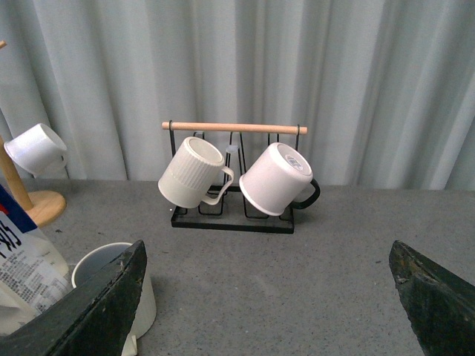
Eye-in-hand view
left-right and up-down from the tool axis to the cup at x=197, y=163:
0.072 metres left / 0.135 metres down
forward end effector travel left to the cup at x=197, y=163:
0.334 metres
